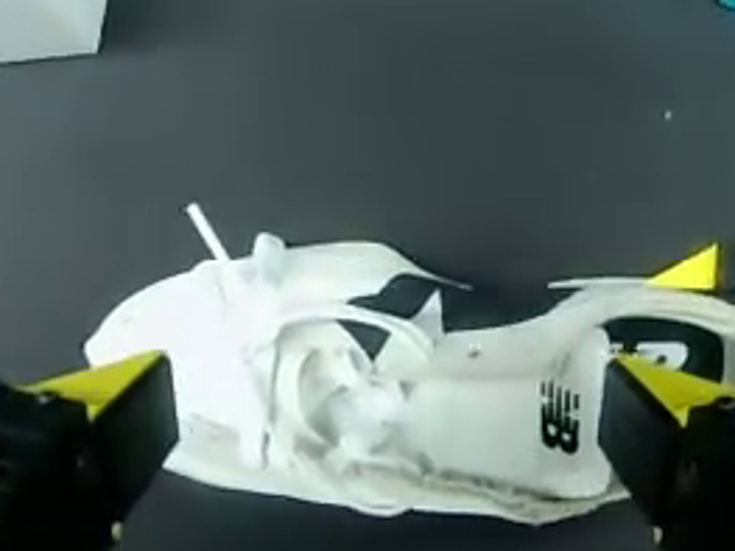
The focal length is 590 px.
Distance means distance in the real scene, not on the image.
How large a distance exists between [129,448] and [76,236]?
0.223 metres

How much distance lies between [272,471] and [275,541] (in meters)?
0.100

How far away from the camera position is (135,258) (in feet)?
0.924

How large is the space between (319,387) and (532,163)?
15.5 cm

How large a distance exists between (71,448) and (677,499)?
89 millimetres

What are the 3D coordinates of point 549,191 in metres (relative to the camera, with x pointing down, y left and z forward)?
(-0.039, -0.088, 0.275)

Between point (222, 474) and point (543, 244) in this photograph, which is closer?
point (222, 474)

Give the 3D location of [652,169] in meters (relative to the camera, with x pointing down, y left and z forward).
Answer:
(-0.050, -0.146, 0.273)

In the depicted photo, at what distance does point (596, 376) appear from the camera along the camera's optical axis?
0.537ft

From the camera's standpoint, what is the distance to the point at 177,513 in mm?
277

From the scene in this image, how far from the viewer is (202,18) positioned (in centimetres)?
28.5

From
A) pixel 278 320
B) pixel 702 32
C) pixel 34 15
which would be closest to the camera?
pixel 278 320

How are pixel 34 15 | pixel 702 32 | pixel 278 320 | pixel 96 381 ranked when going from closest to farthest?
pixel 96 381
pixel 278 320
pixel 34 15
pixel 702 32

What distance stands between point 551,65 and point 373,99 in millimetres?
94

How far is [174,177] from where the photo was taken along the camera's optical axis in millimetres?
282

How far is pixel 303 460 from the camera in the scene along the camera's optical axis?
192mm

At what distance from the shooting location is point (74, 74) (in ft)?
0.940

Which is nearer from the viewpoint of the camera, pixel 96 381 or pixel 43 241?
pixel 96 381

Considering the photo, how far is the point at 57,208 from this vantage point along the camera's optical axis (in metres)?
0.284

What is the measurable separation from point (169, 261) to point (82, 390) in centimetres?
19.7

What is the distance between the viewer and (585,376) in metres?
0.165

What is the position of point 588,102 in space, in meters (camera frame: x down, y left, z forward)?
(-0.085, -0.113, 0.276)

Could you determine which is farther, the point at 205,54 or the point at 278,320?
the point at 205,54
